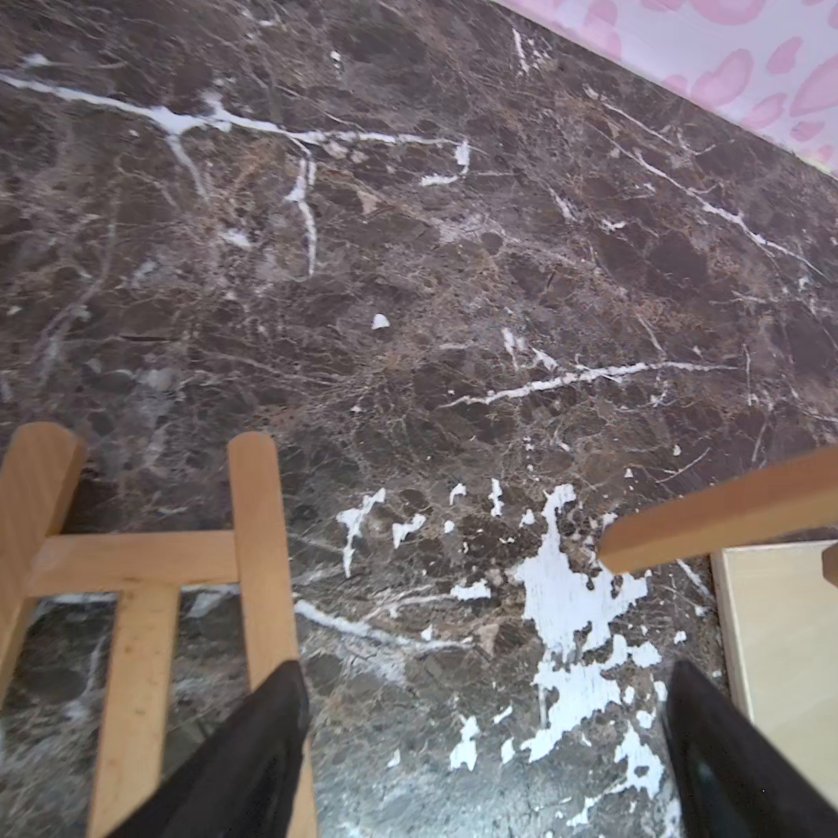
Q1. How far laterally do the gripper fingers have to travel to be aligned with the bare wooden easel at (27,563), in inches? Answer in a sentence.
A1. Centering the tool tip on the bare wooden easel at (27,563) calls for a sideways translation of 6.1 in to the left.

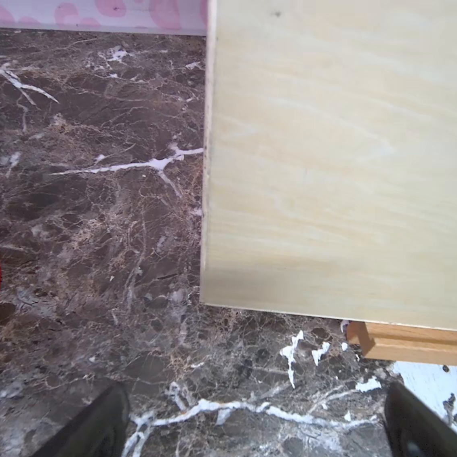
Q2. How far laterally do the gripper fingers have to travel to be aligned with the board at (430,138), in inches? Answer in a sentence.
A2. Centering the tool tip on the board at (430,138) calls for a sideways translation of 2.9 in to the right.

